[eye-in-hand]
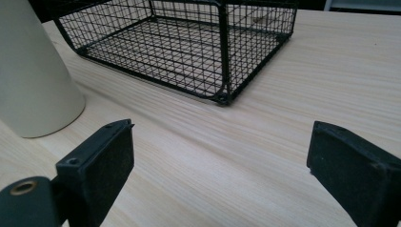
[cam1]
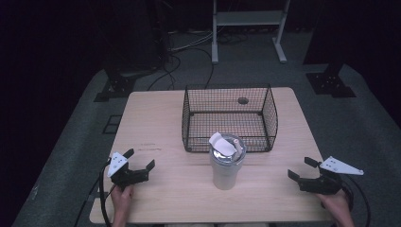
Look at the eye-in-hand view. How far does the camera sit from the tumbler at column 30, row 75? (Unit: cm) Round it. 18
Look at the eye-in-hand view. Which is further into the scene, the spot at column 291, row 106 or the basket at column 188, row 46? basket at column 188, row 46
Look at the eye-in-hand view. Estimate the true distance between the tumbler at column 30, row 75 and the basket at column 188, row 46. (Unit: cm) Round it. 22
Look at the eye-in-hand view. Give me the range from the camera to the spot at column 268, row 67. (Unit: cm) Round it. 28
